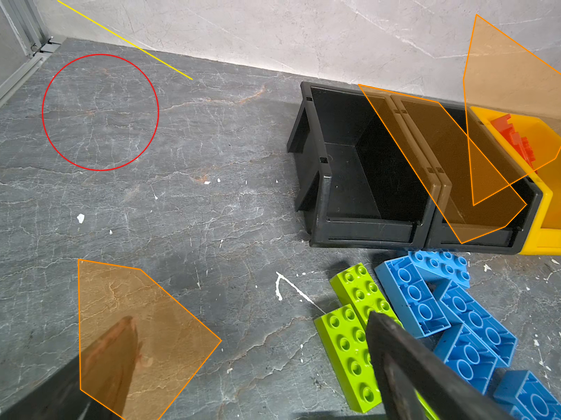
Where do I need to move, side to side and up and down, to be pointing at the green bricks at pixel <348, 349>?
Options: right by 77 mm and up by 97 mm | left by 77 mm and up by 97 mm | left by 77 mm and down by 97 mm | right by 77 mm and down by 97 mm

right by 77 mm and down by 97 mm

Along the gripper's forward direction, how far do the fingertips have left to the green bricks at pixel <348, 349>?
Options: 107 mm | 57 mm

57 mm

